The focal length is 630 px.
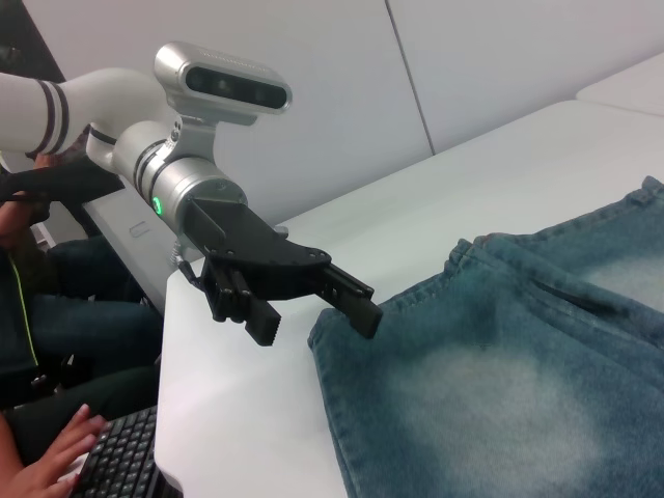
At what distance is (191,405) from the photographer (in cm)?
52.6

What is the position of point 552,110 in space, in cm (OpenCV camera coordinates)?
(28.6, -18.8, 84.8)

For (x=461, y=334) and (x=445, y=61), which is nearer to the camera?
(x=461, y=334)

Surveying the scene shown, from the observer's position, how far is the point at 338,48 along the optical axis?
793 mm

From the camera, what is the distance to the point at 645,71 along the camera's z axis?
84.5 centimetres

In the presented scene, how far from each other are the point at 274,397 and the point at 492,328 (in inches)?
6.87

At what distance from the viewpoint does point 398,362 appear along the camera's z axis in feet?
1.52

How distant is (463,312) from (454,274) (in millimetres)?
54

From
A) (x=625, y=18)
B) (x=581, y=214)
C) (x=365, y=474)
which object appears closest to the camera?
(x=365, y=474)

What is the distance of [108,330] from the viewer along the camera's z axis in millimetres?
1653

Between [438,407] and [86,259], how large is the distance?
1673 mm

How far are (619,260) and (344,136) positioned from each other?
44.5cm

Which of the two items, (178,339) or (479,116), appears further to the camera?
(479,116)

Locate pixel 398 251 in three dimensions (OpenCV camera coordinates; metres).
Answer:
(0.061, 0.001, 0.638)

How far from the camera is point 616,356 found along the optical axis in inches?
15.00

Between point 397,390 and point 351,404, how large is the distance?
0.03m

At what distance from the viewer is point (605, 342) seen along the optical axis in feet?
1.29

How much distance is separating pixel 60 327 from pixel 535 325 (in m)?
1.48

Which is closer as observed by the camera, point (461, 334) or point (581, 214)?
point (461, 334)

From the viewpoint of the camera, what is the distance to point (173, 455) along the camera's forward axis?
472 mm

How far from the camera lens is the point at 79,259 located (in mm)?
1864

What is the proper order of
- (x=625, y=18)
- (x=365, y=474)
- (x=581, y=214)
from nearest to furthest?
1. (x=365, y=474)
2. (x=581, y=214)
3. (x=625, y=18)

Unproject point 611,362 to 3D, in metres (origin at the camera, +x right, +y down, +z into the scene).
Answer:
(0.163, 0.067, 0.379)
